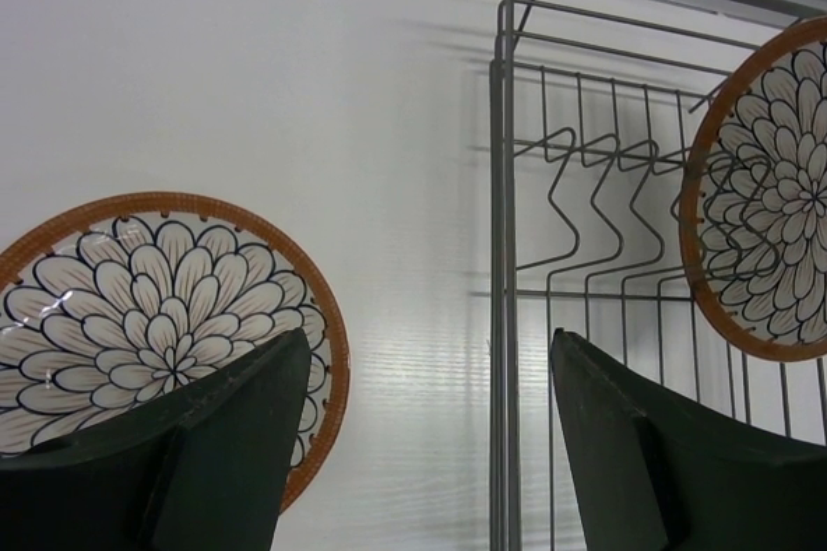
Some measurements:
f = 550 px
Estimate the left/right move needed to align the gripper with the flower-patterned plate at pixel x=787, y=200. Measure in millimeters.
218 millimeters to the right
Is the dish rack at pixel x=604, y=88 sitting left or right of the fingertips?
Right
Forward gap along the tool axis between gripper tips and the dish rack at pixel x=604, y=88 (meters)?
About 0.323 meters
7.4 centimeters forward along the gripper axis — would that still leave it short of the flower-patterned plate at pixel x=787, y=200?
Yes
